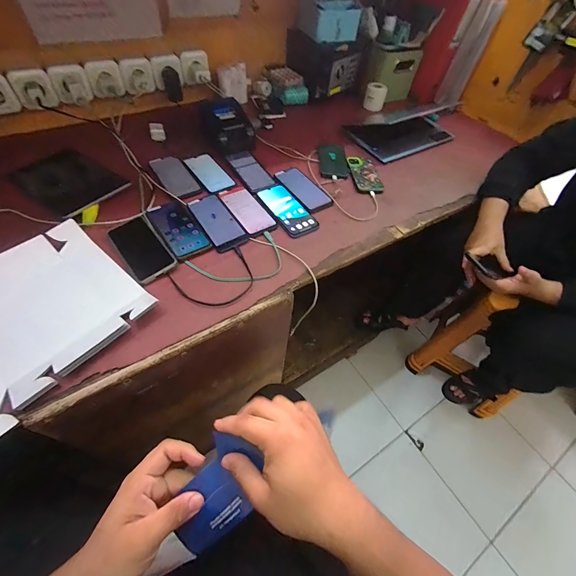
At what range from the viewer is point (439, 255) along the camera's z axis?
103.8cm

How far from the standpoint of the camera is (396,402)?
4.254ft

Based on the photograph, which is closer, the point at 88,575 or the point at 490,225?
the point at 88,575

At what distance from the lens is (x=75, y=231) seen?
1.878ft

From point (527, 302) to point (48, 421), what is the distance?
109.9 centimetres

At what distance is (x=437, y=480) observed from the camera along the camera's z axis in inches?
43.49

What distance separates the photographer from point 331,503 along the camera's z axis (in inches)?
9.51

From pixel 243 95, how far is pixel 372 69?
462 mm

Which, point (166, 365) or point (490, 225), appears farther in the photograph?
point (490, 225)

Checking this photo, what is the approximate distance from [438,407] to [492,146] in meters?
0.98

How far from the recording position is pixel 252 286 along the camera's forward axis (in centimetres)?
55.6

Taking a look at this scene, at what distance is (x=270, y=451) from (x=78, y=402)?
1.107 feet

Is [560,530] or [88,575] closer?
[88,575]

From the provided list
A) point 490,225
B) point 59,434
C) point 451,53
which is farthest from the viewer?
point 451,53

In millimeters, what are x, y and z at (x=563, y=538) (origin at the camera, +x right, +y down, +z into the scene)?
(1045, 950, 1119)

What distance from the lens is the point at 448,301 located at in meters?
1.36

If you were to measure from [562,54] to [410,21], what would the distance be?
1.483 ft

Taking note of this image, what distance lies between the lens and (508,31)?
2.946 ft

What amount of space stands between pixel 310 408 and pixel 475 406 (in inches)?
45.91

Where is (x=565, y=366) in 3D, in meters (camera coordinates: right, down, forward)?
(0.690, 0.194, 0.732)

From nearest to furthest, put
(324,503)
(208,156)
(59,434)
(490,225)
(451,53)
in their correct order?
(324,503) → (59,434) → (490,225) → (208,156) → (451,53)

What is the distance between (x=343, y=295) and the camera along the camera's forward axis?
3.822 feet

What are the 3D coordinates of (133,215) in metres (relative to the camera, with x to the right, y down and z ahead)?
(-0.331, -0.157, 0.634)
